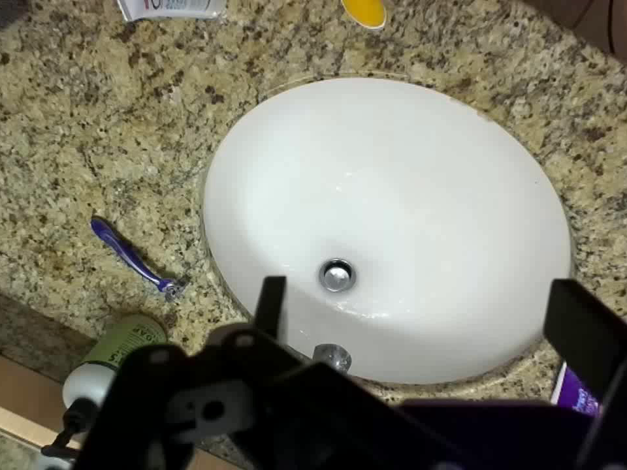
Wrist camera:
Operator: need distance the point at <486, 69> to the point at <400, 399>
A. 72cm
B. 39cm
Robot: B
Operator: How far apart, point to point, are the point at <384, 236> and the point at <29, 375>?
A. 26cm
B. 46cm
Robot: B
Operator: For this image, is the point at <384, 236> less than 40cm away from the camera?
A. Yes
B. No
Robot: B
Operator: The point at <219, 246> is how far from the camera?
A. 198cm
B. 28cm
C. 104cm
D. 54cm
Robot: D
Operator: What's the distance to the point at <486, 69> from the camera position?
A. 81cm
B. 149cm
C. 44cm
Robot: C
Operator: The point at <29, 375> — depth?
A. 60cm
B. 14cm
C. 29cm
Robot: A
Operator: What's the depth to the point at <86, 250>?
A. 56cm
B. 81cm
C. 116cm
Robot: A
